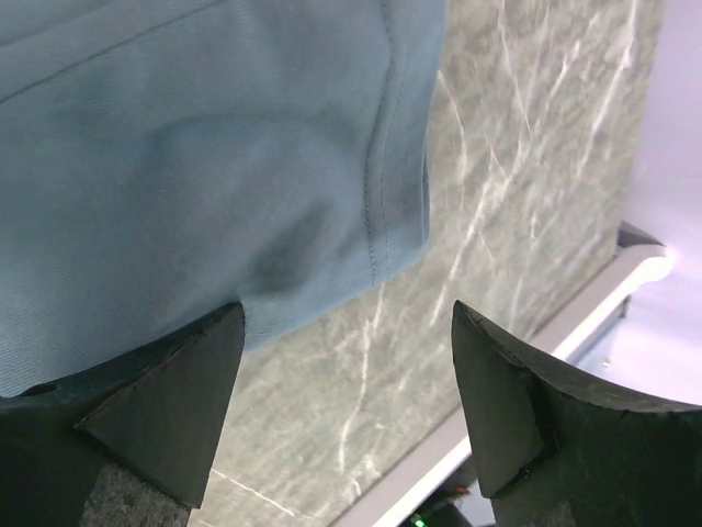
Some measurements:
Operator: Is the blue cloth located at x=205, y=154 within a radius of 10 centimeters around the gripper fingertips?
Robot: Yes
